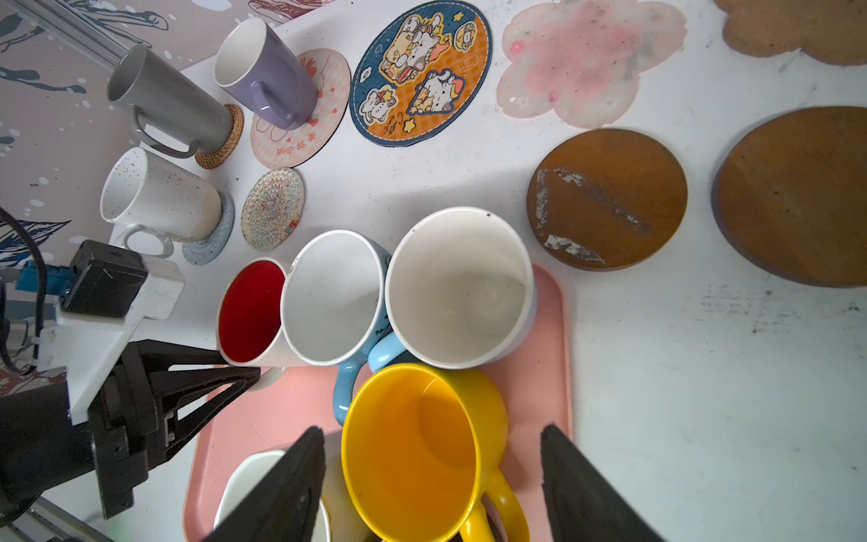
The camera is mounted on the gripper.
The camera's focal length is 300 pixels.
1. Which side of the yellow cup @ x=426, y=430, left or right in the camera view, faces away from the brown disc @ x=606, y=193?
Left
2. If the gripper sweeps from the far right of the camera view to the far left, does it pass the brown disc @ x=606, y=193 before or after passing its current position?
Before
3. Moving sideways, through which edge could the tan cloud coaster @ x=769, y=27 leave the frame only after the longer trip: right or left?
Left
